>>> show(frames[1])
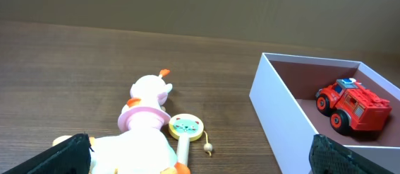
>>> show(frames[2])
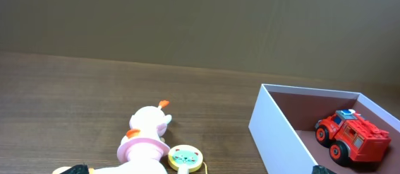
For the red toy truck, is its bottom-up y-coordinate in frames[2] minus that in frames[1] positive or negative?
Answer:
negative
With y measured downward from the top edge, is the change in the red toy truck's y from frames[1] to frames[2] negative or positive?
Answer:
positive
